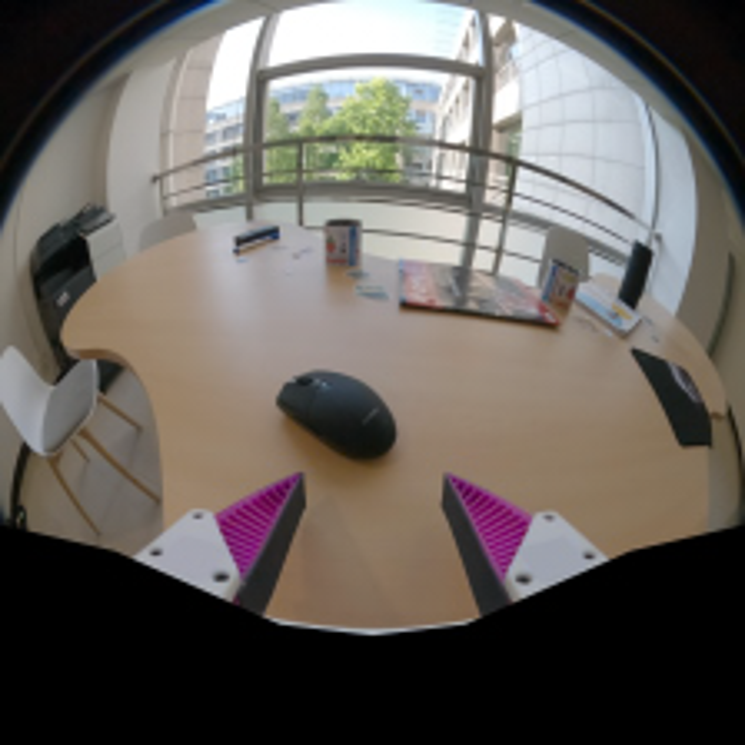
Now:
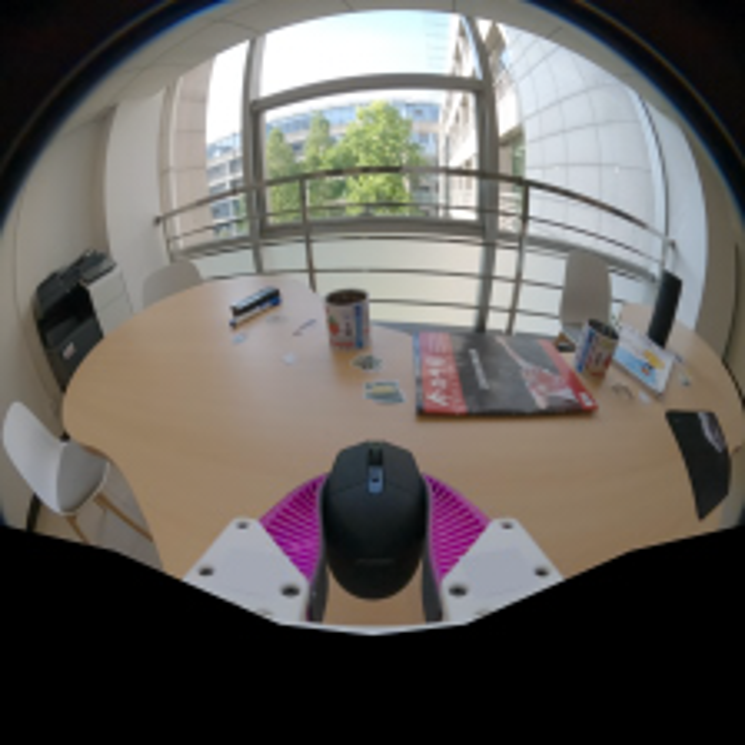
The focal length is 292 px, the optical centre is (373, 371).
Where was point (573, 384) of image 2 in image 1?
[539, 307]
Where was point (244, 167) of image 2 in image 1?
[244, 131]
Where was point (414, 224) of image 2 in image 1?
[403, 191]
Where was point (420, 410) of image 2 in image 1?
[403, 303]
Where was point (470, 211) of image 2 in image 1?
[459, 183]
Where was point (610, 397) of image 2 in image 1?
[574, 323]
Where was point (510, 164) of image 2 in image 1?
[505, 147]
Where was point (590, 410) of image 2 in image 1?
[553, 325]
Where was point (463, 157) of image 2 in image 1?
[459, 138]
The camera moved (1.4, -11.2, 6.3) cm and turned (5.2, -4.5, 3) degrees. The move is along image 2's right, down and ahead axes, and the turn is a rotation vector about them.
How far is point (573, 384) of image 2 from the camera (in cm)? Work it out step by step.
Same point in image 1: (539, 307)
Lens distortion: too large to triangulate
Depth ≈ 37.7 cm
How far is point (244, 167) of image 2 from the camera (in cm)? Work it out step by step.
Same point in image 1: (244, 131)
Lens distortion: too large to triangulate
Depth ≈ 142.3 cm
